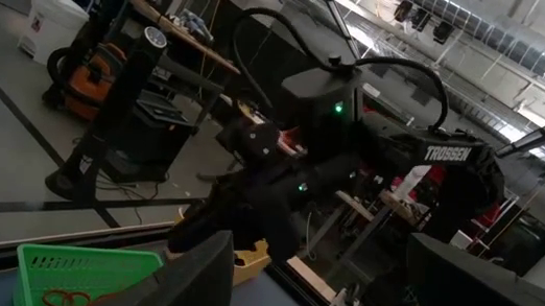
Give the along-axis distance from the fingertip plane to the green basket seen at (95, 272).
0.239 m ahead.
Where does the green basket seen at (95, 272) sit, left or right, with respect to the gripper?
Left, as far as I can tell.
